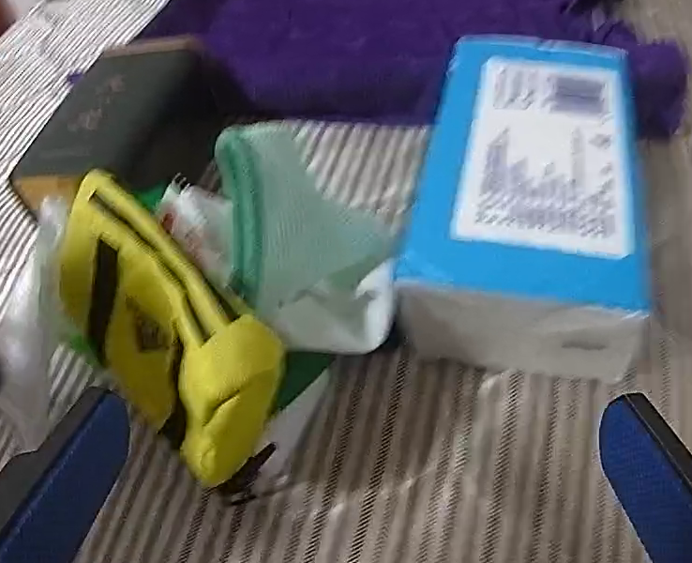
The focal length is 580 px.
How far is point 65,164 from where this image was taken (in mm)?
257

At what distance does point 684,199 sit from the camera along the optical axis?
0.268 metres

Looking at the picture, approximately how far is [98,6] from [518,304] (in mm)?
548

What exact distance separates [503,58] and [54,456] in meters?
0.254

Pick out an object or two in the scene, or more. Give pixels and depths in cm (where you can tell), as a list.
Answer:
- mint green mesh bag (296,214)
- blue box (531,195): 20.5 cm

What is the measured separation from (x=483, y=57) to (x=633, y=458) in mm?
218

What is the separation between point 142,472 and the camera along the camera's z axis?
0.228 m

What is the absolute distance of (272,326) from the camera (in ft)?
0.607

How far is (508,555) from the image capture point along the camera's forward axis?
18.9 centimetres

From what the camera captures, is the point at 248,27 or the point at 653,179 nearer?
the point at 653,179

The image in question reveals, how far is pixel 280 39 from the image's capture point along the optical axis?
39.5 centimetres

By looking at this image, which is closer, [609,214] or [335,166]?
[609,214]

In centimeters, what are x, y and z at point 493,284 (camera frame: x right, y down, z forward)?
(4.9, 0.1, 18.7)

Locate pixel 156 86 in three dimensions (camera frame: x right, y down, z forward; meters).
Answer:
(-0.103, -0.102, 0.286)

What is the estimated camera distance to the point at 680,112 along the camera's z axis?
0.276 metres

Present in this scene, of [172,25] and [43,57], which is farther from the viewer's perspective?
[43,57]

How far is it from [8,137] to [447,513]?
1.378 ft

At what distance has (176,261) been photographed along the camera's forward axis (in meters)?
0.166
